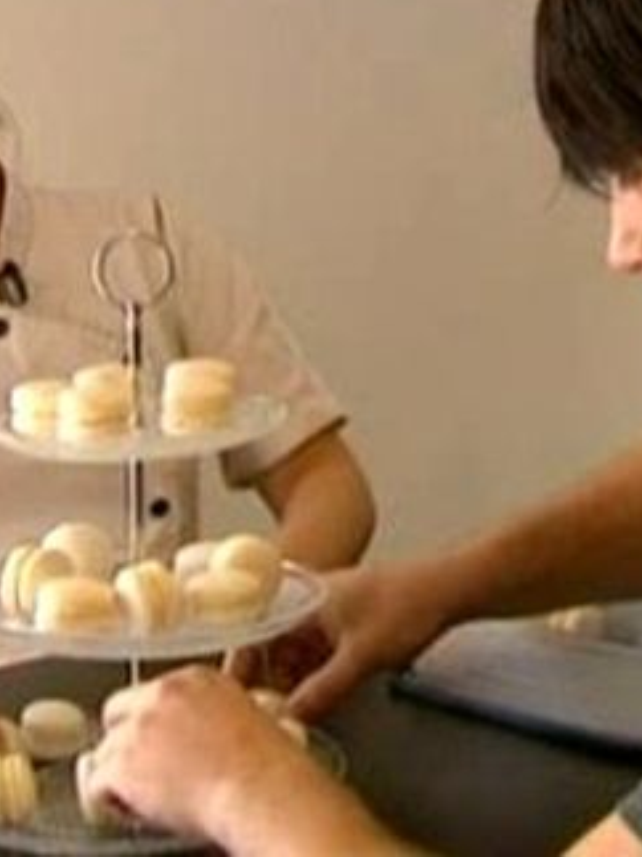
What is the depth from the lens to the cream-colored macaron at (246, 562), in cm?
125.3
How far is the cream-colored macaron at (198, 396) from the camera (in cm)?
132.0
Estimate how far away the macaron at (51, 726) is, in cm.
125.0
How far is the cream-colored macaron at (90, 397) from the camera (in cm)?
128.2
